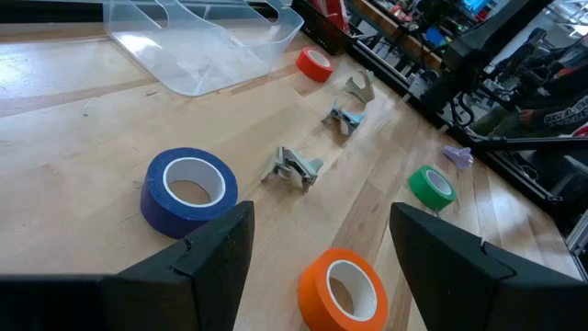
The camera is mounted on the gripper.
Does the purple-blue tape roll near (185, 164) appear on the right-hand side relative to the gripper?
no
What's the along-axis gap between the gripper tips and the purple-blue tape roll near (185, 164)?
approximately 10.7 cm
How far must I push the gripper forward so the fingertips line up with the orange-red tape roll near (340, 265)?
approximately 9.2 cm
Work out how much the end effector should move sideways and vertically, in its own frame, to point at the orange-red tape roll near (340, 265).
2.3 cm right, 9.3 cm down
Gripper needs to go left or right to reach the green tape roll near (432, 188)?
right
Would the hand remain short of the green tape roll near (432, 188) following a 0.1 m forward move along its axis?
yes
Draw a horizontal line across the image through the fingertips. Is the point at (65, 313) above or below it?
below
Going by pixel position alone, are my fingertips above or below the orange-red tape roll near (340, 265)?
above
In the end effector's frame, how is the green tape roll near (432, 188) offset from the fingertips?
16.9 cm right, 10.3 cm down, 26.3 cm forward
